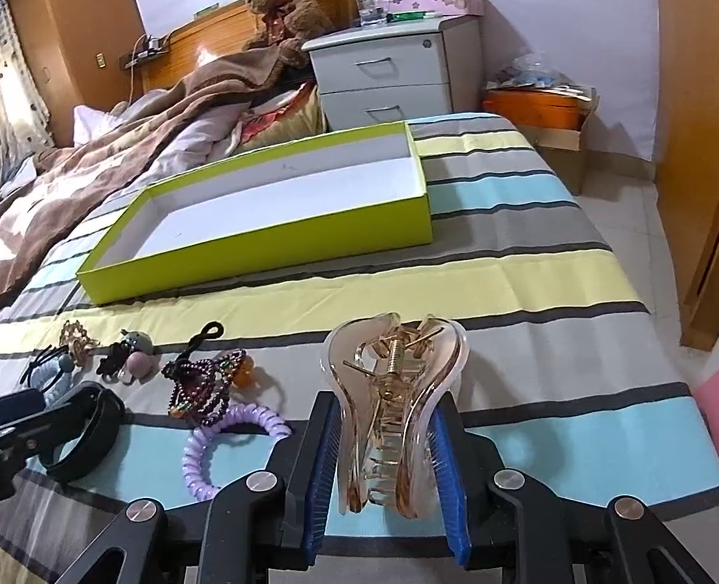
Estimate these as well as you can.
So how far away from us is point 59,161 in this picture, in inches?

60.1 in

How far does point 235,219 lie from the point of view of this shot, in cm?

32.6 cm

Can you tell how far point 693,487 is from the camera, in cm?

9.6 cm

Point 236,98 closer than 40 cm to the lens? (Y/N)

N

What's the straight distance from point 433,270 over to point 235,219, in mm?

186 mm

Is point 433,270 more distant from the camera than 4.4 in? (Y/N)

Y

